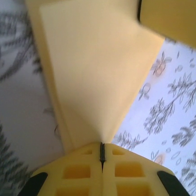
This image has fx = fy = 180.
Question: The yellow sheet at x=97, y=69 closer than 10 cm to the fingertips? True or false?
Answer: true

